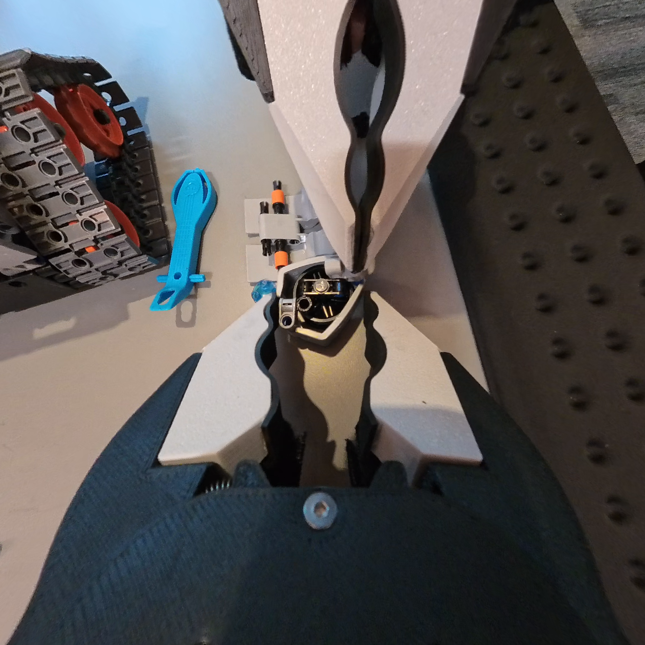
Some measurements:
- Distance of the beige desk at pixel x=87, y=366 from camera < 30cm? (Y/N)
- Y
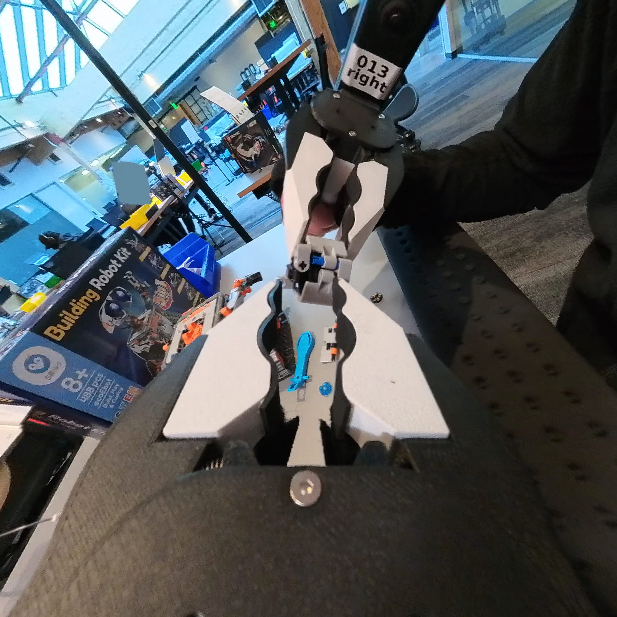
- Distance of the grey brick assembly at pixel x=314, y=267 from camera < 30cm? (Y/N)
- Y
